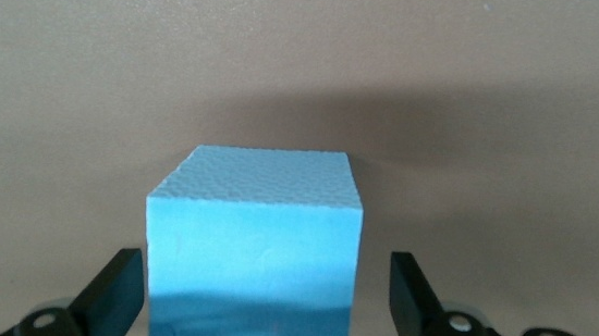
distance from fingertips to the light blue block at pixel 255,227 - 6cm.
